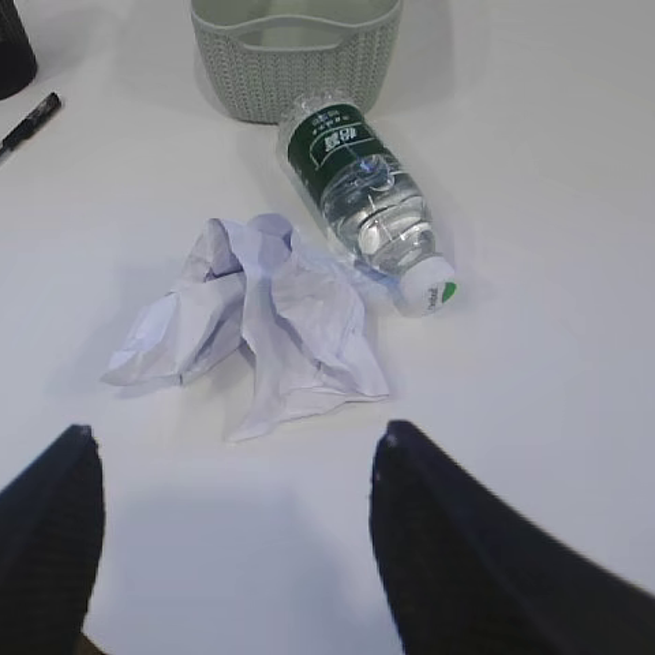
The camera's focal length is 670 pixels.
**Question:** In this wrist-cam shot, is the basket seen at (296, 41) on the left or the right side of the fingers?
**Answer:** right

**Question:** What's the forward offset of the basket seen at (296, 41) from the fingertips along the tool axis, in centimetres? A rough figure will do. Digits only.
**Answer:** 38

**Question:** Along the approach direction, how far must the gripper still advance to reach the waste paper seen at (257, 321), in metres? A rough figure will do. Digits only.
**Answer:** 0.23

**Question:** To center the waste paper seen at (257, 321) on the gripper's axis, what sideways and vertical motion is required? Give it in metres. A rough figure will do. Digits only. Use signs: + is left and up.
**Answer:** (-0.02, -0.09)

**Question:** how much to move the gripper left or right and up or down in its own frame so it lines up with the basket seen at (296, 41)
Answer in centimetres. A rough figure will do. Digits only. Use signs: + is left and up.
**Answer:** (-5, 5)

